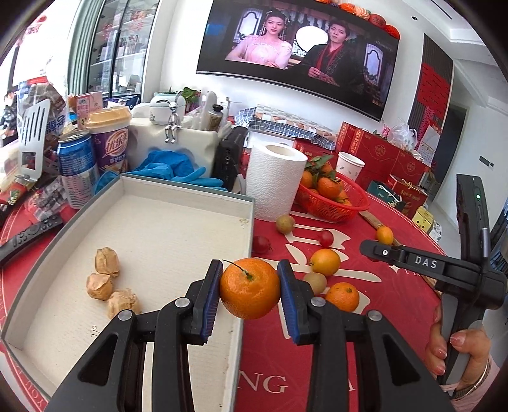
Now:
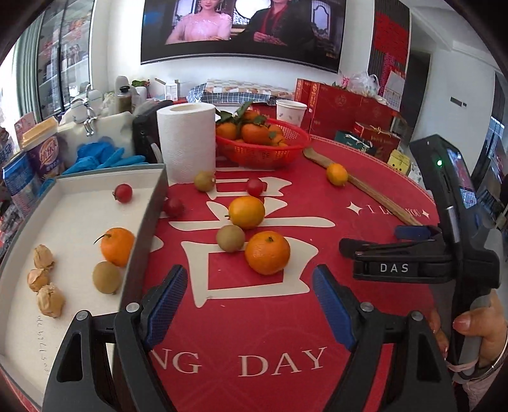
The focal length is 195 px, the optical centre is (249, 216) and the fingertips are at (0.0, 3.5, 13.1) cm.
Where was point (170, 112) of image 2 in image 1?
[269, 152]
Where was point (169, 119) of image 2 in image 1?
[270, 160]
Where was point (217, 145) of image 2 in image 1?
[297, 192]
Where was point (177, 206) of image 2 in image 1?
[264, 243]
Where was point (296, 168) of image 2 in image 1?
[353, 224]
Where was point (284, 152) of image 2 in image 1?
[351, 211]
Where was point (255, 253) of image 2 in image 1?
[338, 299]
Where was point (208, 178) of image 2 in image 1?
[291, 223]
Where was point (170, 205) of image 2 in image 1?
[259, 242]
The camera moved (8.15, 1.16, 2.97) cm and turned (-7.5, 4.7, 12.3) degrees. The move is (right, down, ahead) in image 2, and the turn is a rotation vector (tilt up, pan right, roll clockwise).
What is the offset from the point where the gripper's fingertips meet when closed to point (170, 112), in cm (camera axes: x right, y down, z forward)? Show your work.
Same point in image 1: (269, 152)
Lens distortion: too large to triangulate
Estimated depth ≈ 19.9 cm
Right of the camera ≈ -9.6 cm
Down from the camera ≈ -12.8 cm
Offset = (right, down, depth) - fingertips = (-9.6, -12.8, 19.9) - (0.0, 3.5, 13.1) = (-9.6, -16.3, 6.8) cm
Would the fingertips close on that exact spot? no
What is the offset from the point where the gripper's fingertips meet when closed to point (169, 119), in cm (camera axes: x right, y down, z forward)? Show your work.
Same point in image 1: (270, 160)
Lens distortion: too large to triangulate
Estimated depth ≈ 19.4 cm
Right of the camera ≈ -9.3 cm
Down from the camera ≈ -11.4 cm
Offset = (right, down, depth) - fingertips = (-9.3, -11.4, 19.4) - (0.0, 3.5, 13.1) = (-9.3, -14.9, 6.3) cm
Would the fingertips close on that exact spot? no
